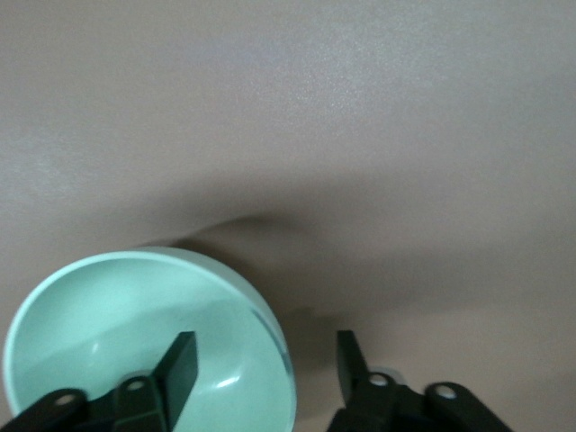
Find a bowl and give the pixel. column 117, row 342
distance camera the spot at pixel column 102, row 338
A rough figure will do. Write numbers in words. Twenty centimetres.
